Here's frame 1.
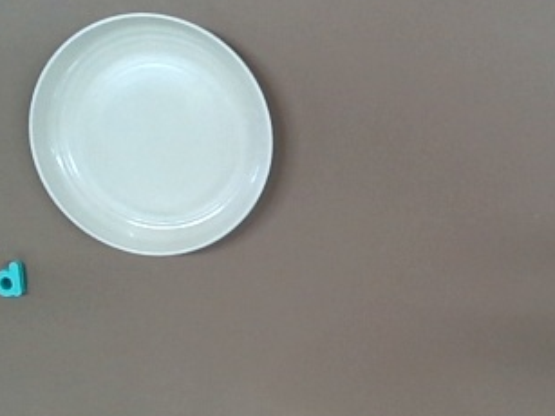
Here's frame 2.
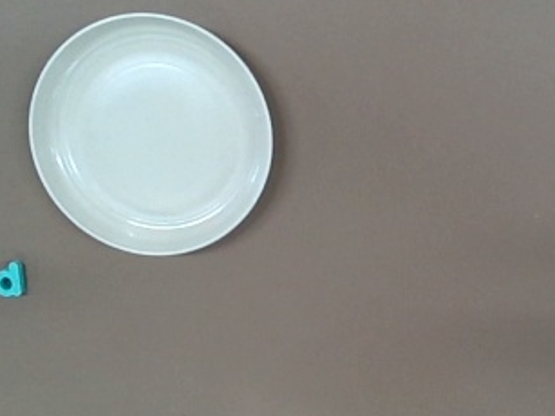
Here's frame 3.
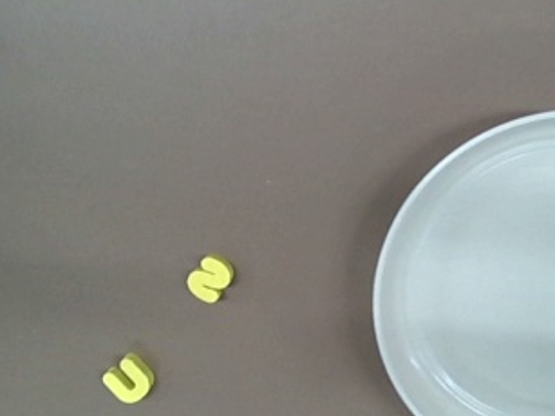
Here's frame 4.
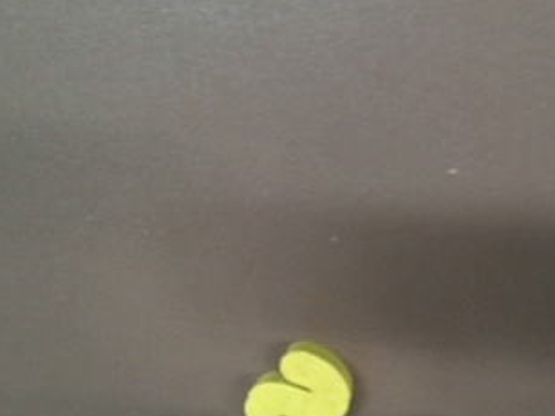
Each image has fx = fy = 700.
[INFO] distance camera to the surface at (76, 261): 173 mm
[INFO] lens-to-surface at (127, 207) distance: 169 mm
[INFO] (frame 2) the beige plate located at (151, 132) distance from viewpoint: 610 mm
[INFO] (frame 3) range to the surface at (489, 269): 362 mm
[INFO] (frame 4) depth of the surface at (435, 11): 148 mm
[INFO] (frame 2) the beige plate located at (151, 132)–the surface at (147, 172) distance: 35 mm
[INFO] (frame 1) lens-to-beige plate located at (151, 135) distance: 610 mm
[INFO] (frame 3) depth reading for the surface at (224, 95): 374 mm
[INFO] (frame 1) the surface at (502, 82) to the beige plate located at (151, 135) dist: 299 mm
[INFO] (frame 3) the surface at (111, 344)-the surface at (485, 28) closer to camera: The surface at (485, 28)
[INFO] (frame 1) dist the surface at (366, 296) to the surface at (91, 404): 280 mm
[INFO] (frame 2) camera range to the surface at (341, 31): 576 mm
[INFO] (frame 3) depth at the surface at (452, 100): 352 mm
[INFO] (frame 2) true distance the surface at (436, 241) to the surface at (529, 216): 84 mm
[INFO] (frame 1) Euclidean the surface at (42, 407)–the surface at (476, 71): 504 mm
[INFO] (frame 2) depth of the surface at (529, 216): 593 mm
